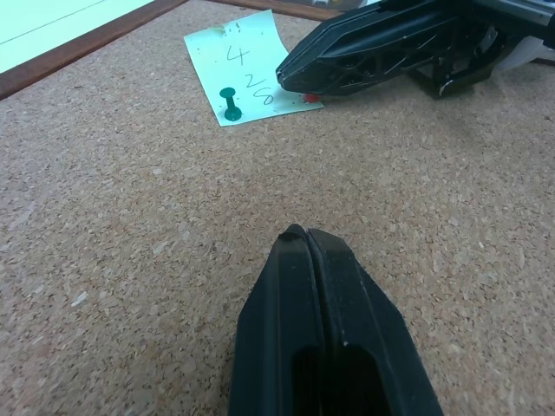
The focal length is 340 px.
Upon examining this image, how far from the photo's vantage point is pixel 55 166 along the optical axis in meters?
0.128

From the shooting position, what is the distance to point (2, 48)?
0.211m

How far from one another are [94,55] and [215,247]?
0.502 ft

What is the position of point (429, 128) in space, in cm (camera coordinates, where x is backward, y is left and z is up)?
(-15.0, -6.8, 3.6)

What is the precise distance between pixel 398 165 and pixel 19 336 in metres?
0.133

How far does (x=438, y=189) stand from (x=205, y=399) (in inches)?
4.08

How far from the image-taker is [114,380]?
0.080 metres

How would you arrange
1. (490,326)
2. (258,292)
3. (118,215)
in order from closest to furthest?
(258,292) < (490,326) < (118,215)

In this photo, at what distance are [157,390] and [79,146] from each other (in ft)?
0.339

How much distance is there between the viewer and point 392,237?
11.1 cm

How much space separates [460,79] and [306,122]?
74mm

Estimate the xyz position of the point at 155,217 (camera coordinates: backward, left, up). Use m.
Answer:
(-0.113, 0.040, -0.003)

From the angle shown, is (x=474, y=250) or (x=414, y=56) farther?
(x=414, y=56)

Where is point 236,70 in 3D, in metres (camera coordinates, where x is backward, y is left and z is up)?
(-0.182, 0.022, 0.075)

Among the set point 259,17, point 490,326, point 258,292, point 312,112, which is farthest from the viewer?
point 259,17

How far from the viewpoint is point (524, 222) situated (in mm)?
117

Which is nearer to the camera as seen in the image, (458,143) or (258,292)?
(258,292)

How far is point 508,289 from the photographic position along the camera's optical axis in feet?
0.330

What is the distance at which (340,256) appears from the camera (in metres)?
0.081

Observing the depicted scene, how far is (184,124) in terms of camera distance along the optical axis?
0.148 metres

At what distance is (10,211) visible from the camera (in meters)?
0.112

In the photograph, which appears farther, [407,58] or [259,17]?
[259,17]
